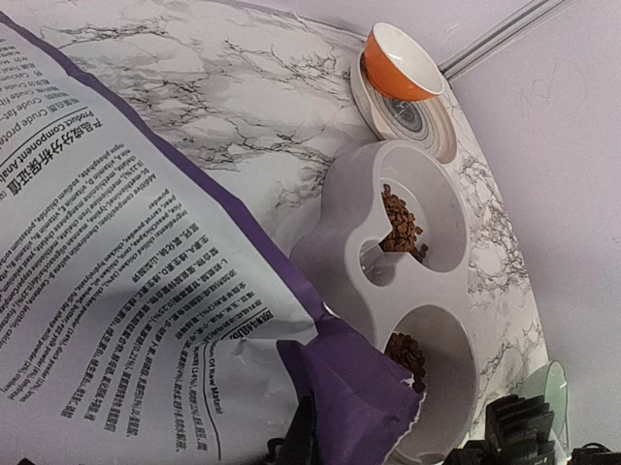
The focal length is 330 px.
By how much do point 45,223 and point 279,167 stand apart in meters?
0.197

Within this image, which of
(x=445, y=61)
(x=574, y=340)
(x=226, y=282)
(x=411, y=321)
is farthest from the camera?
(x=445, y=61)

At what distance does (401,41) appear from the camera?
1.211 ft

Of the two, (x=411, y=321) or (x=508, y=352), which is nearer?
(x=411, y=321)

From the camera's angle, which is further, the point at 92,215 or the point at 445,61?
the point at 445,61

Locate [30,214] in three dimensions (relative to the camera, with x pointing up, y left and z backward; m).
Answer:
(0.009, 0.106, -0.089)

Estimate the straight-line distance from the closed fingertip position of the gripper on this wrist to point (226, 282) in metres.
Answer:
0.056

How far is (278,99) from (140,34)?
149 mm

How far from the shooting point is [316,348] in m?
0.118

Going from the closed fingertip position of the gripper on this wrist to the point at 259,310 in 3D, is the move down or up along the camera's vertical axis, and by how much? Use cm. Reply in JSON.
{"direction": "up", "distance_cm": 2.6}

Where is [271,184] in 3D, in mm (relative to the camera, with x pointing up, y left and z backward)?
(44, 36, -257)

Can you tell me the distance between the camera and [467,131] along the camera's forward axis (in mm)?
530

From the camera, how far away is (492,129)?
0.577 metres

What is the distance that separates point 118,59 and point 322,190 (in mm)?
213

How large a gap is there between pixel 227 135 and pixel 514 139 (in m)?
0.559

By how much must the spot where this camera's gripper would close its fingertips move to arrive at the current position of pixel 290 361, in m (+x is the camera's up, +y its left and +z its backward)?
(0.012, 0.010, -0.012)

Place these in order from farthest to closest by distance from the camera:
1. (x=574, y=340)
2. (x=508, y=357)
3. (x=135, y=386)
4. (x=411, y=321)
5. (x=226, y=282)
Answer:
(x=574, y=340) → (x=508, y=357) → (x=411, y=321) → (x=226, y=282) → (x=135, y=386)

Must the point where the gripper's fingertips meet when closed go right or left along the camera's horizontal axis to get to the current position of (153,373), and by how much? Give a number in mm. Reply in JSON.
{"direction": "left", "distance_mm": 57}

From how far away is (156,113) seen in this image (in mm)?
217

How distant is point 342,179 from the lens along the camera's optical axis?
0.272 meters

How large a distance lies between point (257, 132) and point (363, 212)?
114 mm

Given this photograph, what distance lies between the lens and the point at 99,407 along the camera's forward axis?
0.075 meters

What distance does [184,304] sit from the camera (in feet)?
0.376

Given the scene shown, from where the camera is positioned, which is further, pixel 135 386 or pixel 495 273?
pixel 495 273

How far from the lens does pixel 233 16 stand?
0.971 ft

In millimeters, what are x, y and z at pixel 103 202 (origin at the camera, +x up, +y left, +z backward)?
(14, 79, -104)

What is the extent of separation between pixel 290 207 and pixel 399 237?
0.342 feet
